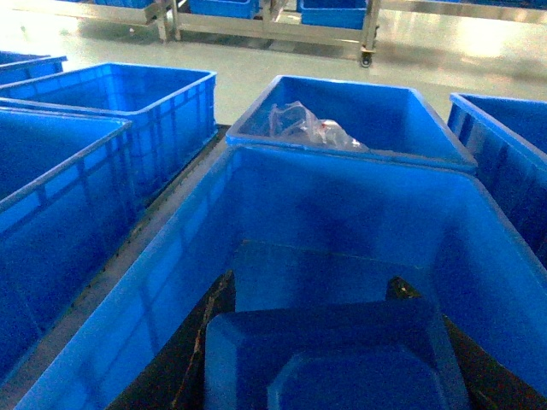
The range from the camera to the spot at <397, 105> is 84.5 centimetres.
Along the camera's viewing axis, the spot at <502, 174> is 56.7 centimetres out.
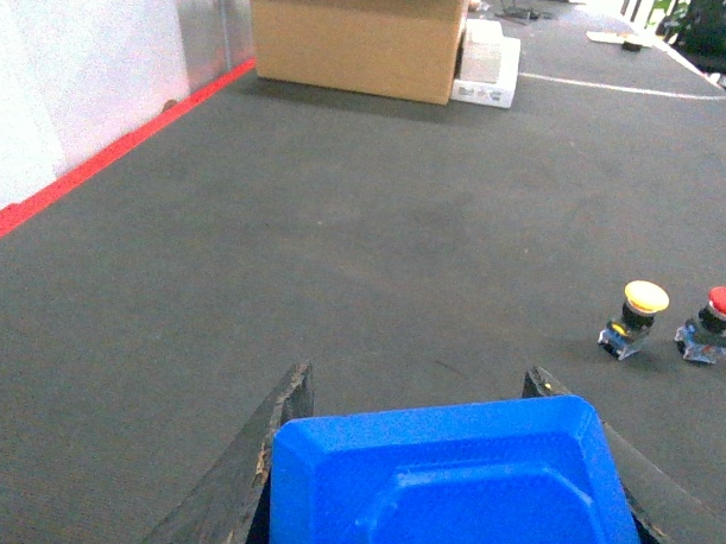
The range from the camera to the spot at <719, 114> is 117.2 centimetres.
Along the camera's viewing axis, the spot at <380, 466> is 6.0 centimetres out.
